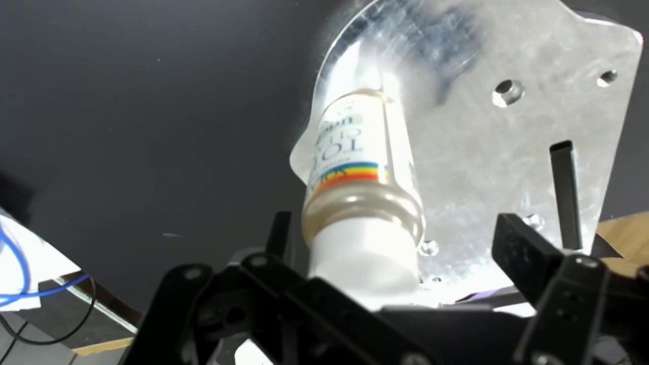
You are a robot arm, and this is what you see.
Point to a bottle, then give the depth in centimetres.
(x=362, y=167), 14.4 cm

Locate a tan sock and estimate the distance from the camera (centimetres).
I can't see the tan sock here.

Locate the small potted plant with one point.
This image doesn't seem to have a small potted plant in it.

